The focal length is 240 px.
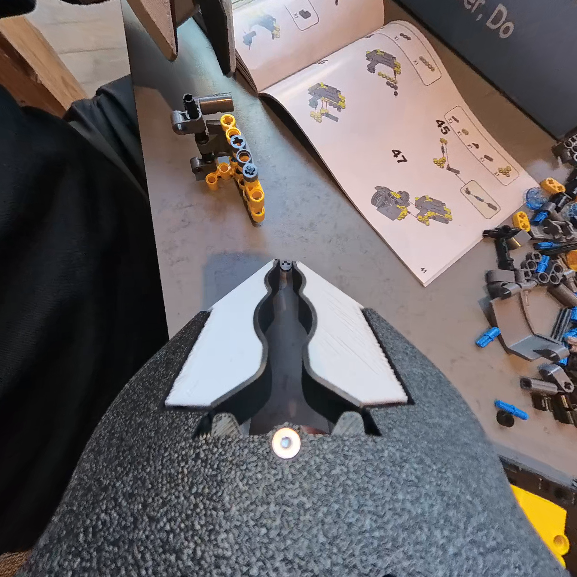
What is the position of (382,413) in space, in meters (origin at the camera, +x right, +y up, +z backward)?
(0.024, -0.032, -0.062)

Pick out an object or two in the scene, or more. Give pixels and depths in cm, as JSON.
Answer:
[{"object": "dark blue box", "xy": [499, 47], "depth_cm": 18.0}, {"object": "small dark pin", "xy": [285, 266], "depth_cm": 15.2}]

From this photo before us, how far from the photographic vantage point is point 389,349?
79mm

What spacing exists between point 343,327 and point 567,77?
24.5 centimetres

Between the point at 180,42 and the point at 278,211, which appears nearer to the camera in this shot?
the point at 278,211

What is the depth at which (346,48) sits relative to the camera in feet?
0.603

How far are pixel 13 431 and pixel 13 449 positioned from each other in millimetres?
11

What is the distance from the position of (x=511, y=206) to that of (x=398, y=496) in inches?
8.45

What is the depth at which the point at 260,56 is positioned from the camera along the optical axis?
17.3 cm

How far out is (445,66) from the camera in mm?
198

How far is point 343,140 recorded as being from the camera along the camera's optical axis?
16.7cm

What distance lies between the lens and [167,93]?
0.573 ft

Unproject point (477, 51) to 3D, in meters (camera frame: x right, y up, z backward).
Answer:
(0.149, 0.186, -0.190)

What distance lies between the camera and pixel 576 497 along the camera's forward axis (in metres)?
0.108

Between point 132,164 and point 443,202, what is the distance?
0.932 ft

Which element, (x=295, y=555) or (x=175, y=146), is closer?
(x=295, y=555)

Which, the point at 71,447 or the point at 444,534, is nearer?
the point at 444,534

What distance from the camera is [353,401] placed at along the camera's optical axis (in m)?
0.064
